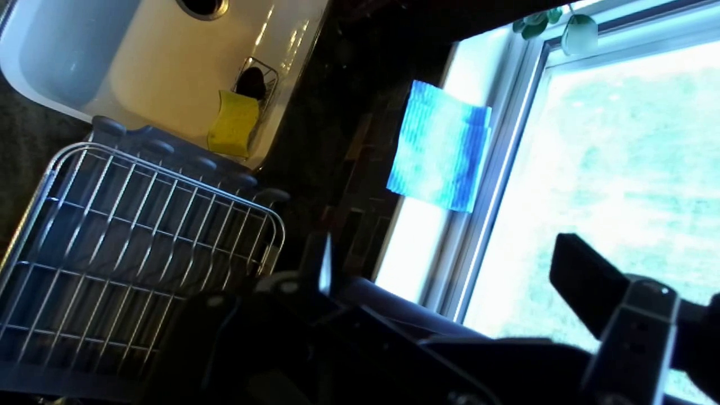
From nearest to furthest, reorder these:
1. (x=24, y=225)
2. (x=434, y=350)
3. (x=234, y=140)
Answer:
1. (x=434, y=350)
2. (x=24, y=225)
3. (x=234, y=140)

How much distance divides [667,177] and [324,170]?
55.0 centimetres

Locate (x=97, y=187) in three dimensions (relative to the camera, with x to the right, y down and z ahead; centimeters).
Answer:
(-37.7, -2.4, 58.5)

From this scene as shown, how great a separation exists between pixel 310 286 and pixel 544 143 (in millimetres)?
600

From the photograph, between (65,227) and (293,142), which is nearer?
(65,227)

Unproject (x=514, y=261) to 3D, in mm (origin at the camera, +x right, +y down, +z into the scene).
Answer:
(218, 82, 593)

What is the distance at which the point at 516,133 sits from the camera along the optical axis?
2.032 ft

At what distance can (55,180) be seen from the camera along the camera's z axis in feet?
1.774

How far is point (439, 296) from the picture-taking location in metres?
0.612

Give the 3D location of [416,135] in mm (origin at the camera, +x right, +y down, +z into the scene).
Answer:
(73, -94, 566)

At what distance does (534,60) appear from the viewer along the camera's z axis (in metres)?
0.653

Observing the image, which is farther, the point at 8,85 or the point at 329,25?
the point at 329,25

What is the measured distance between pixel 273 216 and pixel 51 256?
0.308 m

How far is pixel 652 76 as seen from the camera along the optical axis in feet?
1.808

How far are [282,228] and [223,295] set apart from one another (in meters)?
0.554

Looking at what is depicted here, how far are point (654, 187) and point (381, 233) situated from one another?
35.3 cm

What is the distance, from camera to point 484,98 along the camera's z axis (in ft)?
2.133

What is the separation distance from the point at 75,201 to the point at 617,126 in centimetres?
75.0

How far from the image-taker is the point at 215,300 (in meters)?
0.106

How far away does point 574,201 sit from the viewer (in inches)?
22.27

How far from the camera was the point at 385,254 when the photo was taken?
58.8 centimetres

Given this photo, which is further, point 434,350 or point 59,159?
point 59,159

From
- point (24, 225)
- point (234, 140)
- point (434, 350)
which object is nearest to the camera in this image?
point (434, 350)
